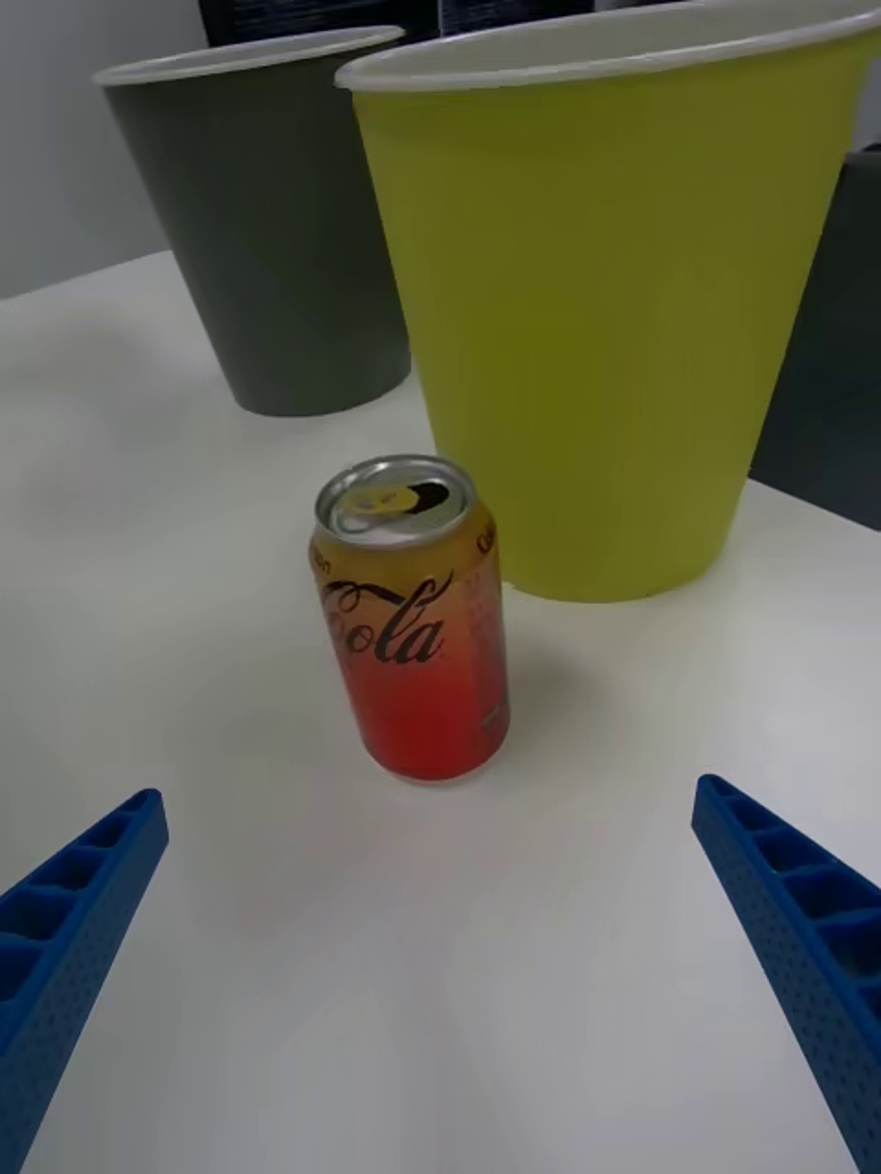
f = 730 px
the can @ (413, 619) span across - 6.5 cm
